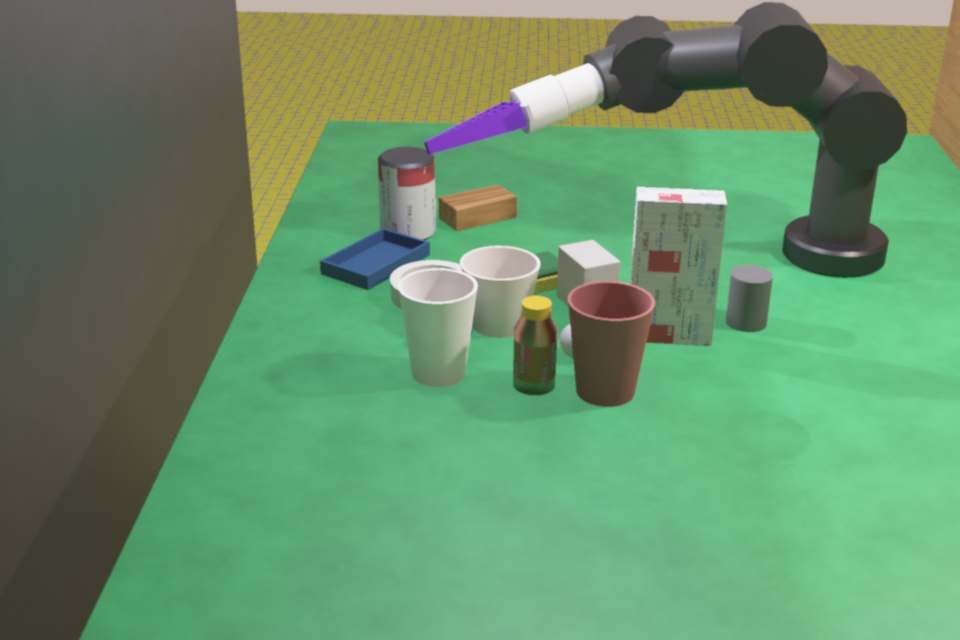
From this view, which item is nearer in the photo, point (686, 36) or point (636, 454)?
point (636, 454)

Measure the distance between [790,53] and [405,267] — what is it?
0.516m

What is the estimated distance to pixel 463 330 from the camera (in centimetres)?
130.1

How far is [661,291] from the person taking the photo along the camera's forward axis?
1.385m

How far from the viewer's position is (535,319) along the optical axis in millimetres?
1280

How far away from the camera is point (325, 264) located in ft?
5.098

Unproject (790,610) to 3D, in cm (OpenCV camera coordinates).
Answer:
(25.2, 23.5, 102.0)

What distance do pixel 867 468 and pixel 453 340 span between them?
0.426 metres

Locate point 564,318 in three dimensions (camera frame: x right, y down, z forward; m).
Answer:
(0.099, -0.002, 1.468)

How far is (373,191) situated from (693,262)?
1.972 ft

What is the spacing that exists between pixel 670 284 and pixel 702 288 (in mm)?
35

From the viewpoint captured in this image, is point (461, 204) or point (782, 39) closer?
point (782, 39)

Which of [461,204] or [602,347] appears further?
[461,204]

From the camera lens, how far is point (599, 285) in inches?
51.50

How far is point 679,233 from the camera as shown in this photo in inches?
53.19

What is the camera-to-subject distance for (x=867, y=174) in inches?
60.47

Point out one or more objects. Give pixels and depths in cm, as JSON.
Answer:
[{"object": "cup", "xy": [500, 293], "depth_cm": 138.7}, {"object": "can", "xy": [407, 191], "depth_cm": 161.3}]

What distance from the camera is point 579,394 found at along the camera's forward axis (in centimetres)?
130.8
